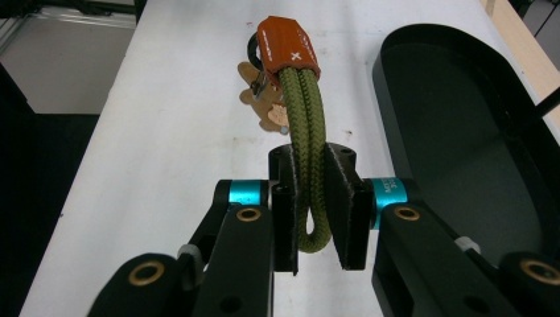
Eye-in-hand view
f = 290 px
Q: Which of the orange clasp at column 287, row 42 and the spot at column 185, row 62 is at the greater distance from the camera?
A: spot at column 185, row 62
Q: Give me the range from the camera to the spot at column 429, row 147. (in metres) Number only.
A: 0.296
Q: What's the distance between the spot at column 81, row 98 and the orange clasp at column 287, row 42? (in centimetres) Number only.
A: 126.0
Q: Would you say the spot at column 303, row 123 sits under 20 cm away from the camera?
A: Yes
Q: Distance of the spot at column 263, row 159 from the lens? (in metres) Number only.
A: 0.278
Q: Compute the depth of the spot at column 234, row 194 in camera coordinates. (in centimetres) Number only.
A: 8.3
